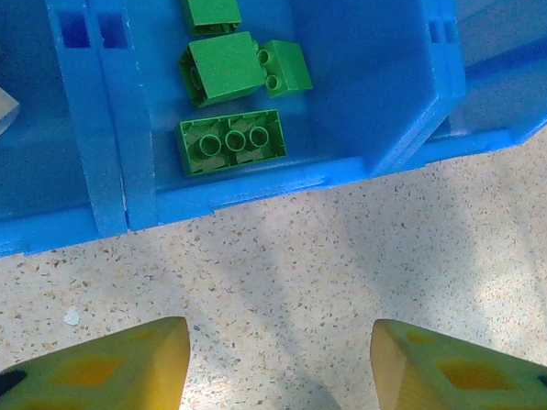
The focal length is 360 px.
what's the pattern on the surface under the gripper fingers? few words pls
pale with small brownish speckles
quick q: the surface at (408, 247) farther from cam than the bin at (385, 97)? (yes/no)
Yes
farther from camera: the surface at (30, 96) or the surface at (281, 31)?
The surface at (281, 31)
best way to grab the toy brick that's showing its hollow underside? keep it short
pinch its opposite long sides from above
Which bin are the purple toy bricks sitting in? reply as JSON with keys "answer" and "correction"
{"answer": "a blue bin", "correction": "the toy bricks are green, not purple"}
